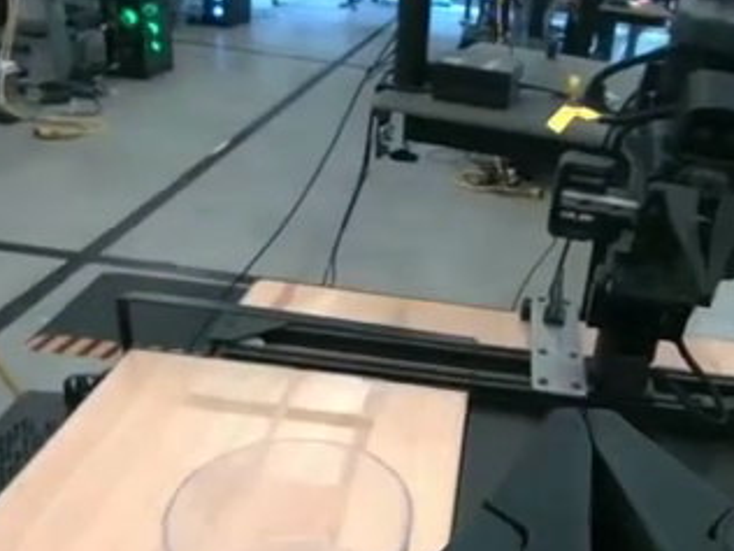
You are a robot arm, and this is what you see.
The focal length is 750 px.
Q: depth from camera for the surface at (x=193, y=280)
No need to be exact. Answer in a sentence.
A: It's 9ft away.
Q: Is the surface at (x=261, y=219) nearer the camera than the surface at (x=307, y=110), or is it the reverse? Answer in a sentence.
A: The surface at (x=261, y=219) is closest.
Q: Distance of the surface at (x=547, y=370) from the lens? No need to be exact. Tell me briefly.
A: Close to 2ft.
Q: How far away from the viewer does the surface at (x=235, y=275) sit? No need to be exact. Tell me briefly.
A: Roughly 9ft from the viewpoint.
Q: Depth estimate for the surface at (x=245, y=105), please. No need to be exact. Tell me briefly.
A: 15ft.
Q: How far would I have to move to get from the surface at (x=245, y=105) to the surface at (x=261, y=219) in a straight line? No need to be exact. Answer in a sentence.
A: It comes to 5ft.
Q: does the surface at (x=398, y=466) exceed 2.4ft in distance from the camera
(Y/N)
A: N.
